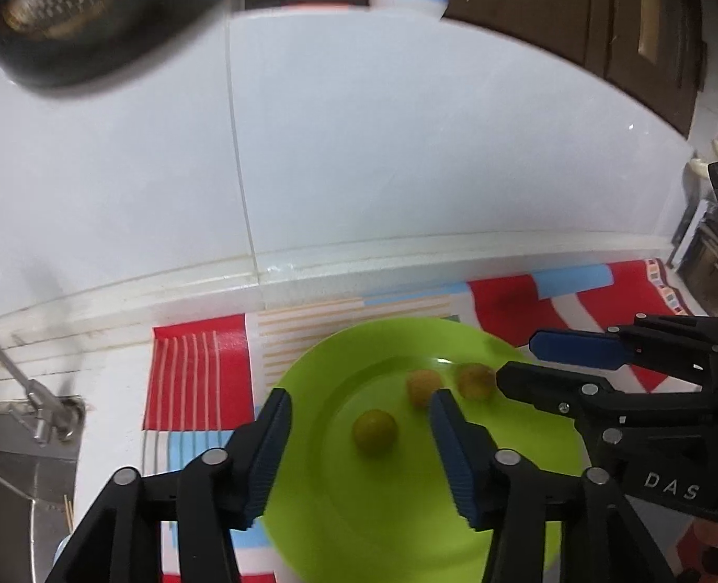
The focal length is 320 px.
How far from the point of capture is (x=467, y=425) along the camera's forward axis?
0.302 feet

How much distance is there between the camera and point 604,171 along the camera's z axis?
26.6 centimetres

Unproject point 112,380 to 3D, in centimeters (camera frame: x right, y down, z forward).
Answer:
(-22.1, 7.4, 21.6)

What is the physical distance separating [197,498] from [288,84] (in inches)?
8.36

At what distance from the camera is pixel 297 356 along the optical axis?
0.240 m

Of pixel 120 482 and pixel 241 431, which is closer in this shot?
pixel 120 482

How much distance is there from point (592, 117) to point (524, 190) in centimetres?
11.7

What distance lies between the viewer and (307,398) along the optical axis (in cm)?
20.2

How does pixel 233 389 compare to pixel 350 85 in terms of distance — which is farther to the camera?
pixel 233 389

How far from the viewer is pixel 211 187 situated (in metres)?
0.201

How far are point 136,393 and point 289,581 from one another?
18.8 cm

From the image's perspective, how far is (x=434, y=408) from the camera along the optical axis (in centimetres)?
11.1

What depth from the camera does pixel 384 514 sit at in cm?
15.3

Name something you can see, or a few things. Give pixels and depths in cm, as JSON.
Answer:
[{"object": "small yellow-green round fruit", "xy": [374, 431], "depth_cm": 17.7}]

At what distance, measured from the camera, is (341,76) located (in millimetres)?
173

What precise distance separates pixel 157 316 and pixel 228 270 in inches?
3.02

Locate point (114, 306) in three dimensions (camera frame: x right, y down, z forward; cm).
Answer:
(-21.5, 0.9, 22.4)

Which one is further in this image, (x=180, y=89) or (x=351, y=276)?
(x=351, y=276)
